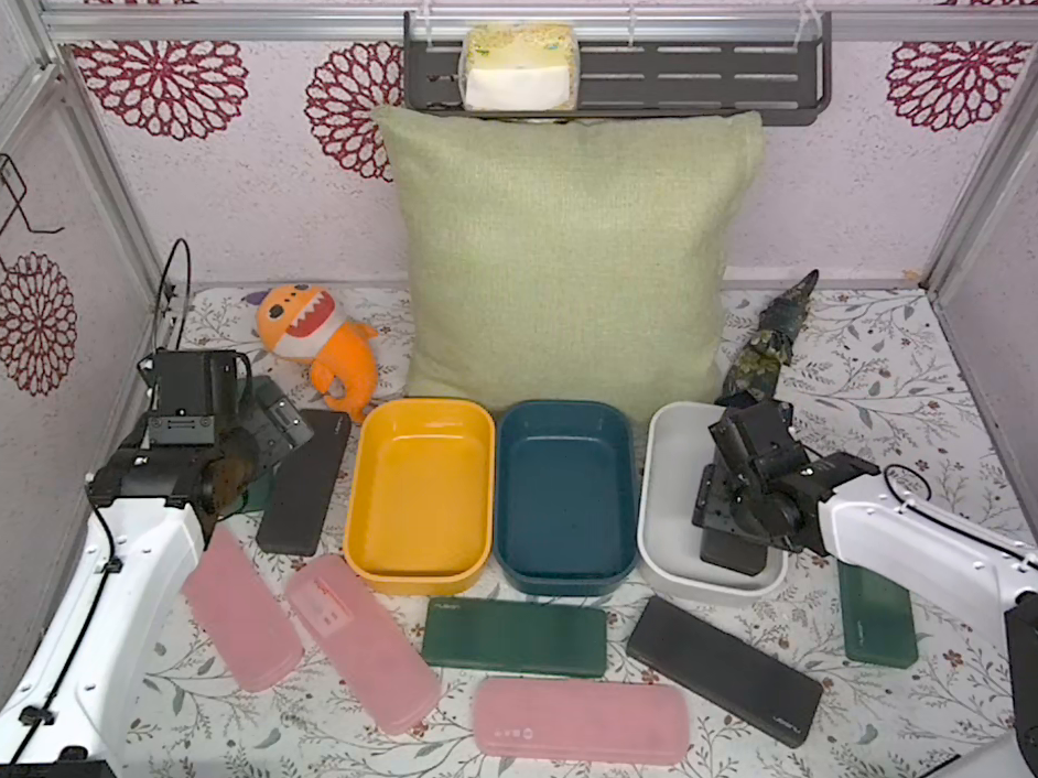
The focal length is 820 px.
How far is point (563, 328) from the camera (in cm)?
94.9
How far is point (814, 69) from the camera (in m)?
0.95
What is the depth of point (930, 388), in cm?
112.6
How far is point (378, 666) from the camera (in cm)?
87.5
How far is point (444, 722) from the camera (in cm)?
84.2
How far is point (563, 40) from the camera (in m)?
0.92
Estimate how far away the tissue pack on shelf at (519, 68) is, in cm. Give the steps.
Edges: (519, 23), (519, 114)
True size ≈ 10.4 cm
Size in pixels = 114 - 23 = 91 px
Depth = focal length · true size / size in pixels = 820 · 10.4 / 91 = 93.7 cm
